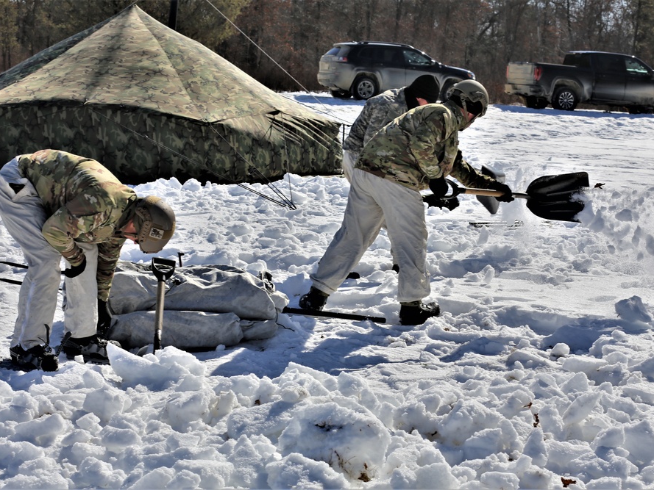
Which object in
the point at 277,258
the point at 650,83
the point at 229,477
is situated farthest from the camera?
the point at 650,83

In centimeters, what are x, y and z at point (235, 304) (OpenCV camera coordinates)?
(-57, 37, 511)

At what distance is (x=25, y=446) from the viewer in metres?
3.41

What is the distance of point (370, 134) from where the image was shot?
6.52 m

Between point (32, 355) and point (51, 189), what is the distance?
897 millimetres

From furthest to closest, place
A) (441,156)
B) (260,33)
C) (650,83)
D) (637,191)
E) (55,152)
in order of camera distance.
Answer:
(260,33) > (650,83) > (637,191) > (441,156) > (55,152)

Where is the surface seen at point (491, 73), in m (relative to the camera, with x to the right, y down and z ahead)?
(7.54, -7.91, 37.36)

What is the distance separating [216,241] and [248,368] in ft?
10.6

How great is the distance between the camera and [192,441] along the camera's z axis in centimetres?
356

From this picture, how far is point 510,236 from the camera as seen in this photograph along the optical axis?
26.1 ft

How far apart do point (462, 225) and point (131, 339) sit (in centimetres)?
450

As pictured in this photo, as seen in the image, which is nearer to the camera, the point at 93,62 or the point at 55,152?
the point at 55,152

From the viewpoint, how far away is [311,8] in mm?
36220

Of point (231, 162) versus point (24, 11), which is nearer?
point (231, 162)

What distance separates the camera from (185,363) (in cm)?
426

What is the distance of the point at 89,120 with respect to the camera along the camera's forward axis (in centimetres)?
991

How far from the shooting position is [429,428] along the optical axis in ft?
12.5

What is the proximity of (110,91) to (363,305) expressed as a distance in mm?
5387

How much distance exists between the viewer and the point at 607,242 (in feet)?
24.7

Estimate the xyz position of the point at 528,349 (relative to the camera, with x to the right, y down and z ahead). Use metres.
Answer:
(1.26, 0.65, 5.07)

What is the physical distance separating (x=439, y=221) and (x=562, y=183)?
201cm

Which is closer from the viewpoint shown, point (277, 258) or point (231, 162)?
point (277, 258)

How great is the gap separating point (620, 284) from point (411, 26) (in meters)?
32.5
